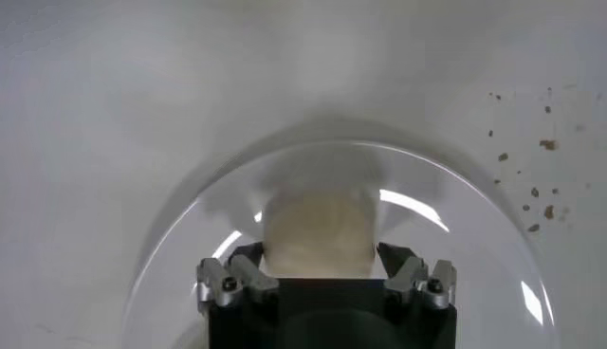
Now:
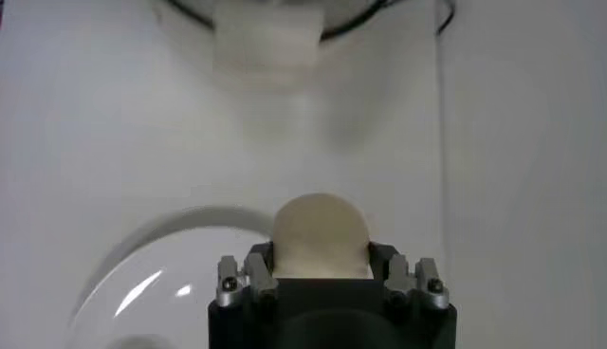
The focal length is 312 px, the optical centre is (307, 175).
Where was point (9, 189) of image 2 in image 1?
[27, 86]
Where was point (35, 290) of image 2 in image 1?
[81, 240]
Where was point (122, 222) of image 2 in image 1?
[194, 136]
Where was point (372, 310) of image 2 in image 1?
on the gripper
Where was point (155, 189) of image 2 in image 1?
[239, 81]
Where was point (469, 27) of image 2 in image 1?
out of view
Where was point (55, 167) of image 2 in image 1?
[88, 51]
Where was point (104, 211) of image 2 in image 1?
[166, 118]
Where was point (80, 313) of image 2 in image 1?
[144, 275]
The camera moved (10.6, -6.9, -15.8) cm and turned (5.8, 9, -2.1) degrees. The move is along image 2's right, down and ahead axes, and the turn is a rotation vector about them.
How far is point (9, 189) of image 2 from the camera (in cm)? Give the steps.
Same point in image 1: (27, 86)
Lens distortion: small
Corrected for the turn = (27, 86) rotated by (-5.8, -9, 2.1) degrees = (-63, 94)
Parallax in y = 94 - 189 = -95 px
Pixels from centre = 94 - 175 = -81 px
Depth = (focal length * move down - pixels from centre * move ahead) / parallax = (312 * (-6.9) - (-81) * (-15.8)) / (-95) = (-2152.8 - 1279.8) / (-95) = -3432.6 / (-95) = 36.1 cm
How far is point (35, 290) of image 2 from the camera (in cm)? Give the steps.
Same point in image 1: (81, 240)
Lens distortion: small
Corrected for the turn = (81, 240) rotated by (-5.8, -9, 2.1) degrees = (-16, 275)
Parallax in x = -16 - 35 = -51 px
Pixels from centre = -16 - 307 = -323 px
Depth = (focal length * move right - pixels from centre * move ahead) / parallax = (312 * 10.6 - (-323) * (-15.8)) / (-51) = (3307.2 - 5103.4) / (-51) = -1796.2 / (-51) = 35.2 cm
